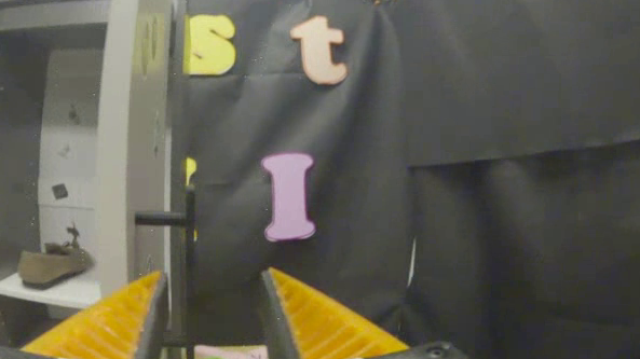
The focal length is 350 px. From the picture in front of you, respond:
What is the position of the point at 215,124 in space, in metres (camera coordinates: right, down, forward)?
(-0.327, -0.200, 1.070)

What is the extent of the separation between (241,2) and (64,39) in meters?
0.718

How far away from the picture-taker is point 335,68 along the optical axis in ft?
3.889

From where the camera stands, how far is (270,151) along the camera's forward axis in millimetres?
1122

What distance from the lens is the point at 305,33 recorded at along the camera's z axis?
3.794ft

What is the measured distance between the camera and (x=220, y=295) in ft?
3.533

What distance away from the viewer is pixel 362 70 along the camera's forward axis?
3.967 feet

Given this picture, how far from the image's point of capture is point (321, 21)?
1176 mm

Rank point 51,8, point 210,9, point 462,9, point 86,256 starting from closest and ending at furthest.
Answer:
1. point 51,8
2. point 86,256
3. point 462,9
4. point 210,9

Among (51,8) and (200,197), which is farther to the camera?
(200,197)

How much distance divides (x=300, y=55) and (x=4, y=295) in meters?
1.181

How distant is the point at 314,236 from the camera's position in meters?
1.172

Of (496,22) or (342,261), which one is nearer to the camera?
(496,22)

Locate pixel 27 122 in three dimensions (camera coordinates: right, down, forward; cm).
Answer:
(-63.9, -13.8, 57.8)

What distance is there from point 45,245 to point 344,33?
4.008ft

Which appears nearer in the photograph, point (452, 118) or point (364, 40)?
point (452, 118)

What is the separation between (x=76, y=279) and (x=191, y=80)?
776 millimetres

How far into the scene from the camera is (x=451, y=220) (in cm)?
107.6

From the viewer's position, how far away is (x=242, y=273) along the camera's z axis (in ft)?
3.600

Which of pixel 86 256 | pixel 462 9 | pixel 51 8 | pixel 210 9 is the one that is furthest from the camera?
pixel 210 9

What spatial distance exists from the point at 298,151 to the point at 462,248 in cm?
64.5

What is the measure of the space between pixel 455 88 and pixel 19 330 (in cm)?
134.4

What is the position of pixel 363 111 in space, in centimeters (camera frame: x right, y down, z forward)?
(16.1, -26.7, 123.2)
